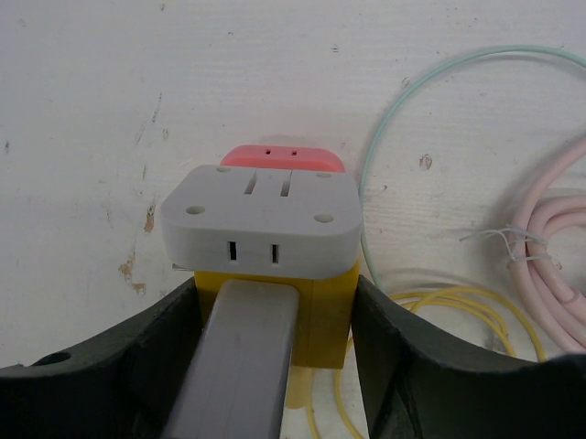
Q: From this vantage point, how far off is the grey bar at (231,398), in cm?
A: 9.0 centimetres.
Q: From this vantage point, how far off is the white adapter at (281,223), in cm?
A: 10.7 centimetres.
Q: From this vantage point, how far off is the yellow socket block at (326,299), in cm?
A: 12.8 centimetres.
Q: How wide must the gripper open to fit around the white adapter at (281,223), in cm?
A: 6.1 centimetres.
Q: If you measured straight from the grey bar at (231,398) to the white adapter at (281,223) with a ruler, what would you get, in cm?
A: 4.9 centimetres.
